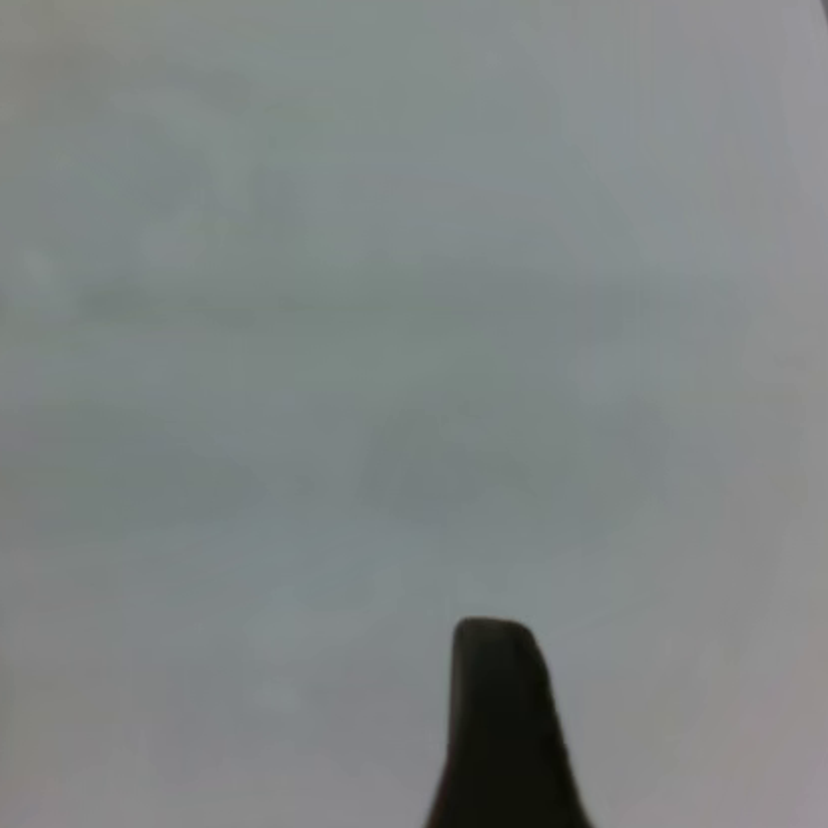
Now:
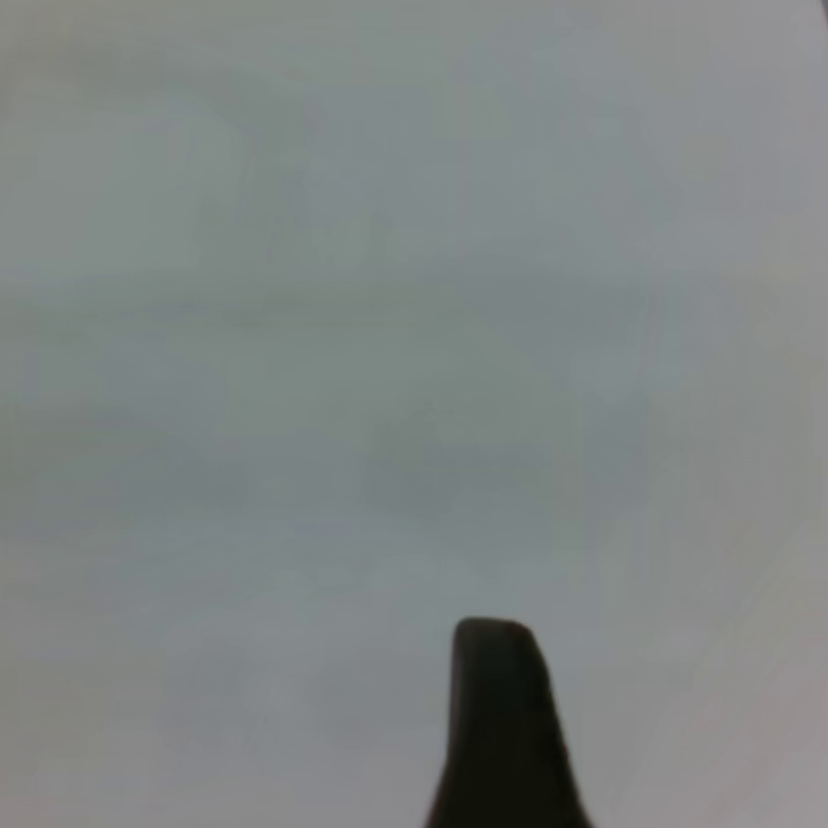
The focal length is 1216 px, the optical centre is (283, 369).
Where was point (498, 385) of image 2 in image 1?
[497, 387]
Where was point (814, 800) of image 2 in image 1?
[814, 802]
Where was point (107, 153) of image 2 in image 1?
[107, 154]
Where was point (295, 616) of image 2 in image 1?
[295, 617]
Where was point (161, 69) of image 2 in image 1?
[161, 70]
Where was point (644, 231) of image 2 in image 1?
[644, 233]
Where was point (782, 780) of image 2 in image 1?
[782, 782]
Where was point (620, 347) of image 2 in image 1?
[620, 349]
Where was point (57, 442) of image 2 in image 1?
[57, 443]
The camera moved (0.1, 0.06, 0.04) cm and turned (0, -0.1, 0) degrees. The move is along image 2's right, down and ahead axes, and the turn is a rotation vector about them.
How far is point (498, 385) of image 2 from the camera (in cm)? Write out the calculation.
In image 1: (497, 387)
Lens distortion: small
Without the rotation = (497, 387) rotated by (0, 0.1, 0) degrees = (499, 387)
Disparity in y = 387 - 385 = 2 px, too small to triangulate
Depth ~ 54.8 cm
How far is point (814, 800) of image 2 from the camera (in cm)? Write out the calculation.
In image 1: (814, 802)
Lens distortion: small
Without the rotation = (814, 802) rotated by (0, 0.1, 0) degrees = (817, 802)
Disparity in x = 817 - 814 = 3 px, too small to triangulate
Depth ~ 46.1 cm
